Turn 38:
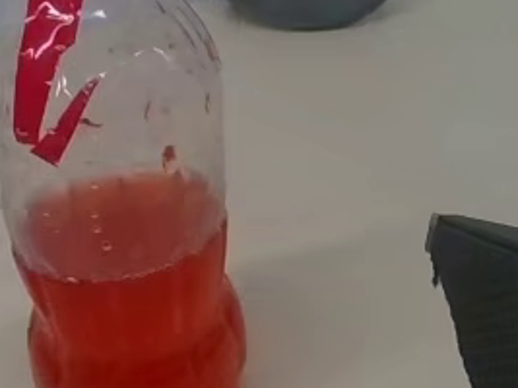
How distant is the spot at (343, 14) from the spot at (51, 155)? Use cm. approx. 38.3 centimetres
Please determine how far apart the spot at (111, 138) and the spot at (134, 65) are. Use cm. approx. 1.7 centimetres
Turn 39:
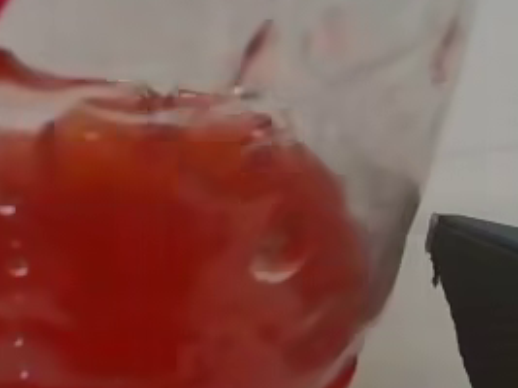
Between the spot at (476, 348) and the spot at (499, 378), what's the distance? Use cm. approx. 0.5 centimetres
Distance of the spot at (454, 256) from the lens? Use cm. approx. 10.0 centimetres
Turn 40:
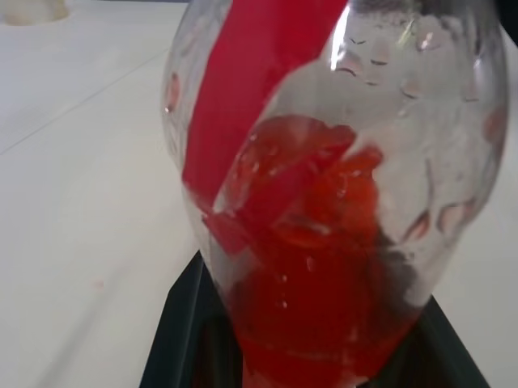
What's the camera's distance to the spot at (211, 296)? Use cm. approx. 6.8 centimetres
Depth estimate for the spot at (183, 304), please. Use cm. approx. 6.5 centimetres
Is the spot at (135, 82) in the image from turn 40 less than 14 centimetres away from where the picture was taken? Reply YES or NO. NO
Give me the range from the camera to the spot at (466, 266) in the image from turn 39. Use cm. approx. 9.7 centimetres
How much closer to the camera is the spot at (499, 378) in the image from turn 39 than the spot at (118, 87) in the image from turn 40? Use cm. 21.8 centimetres
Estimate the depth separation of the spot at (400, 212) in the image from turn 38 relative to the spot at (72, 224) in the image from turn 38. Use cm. approx. 13.5 centimetres
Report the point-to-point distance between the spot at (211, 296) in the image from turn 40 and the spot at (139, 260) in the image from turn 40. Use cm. approx. 10.0 centimetres
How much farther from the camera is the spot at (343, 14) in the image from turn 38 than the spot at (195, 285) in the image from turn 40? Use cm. 45.0 centimetres
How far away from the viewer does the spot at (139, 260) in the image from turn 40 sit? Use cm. approx. 15.5 centimetres
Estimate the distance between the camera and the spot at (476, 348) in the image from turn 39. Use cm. approx. 9.5 centimetres
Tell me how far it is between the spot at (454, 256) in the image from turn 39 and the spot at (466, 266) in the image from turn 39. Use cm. approx. 0.3 centimetres
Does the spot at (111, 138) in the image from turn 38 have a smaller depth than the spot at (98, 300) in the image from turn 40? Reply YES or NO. NO
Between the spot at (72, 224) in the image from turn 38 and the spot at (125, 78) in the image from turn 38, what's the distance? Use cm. approx. 3.6 centimetres
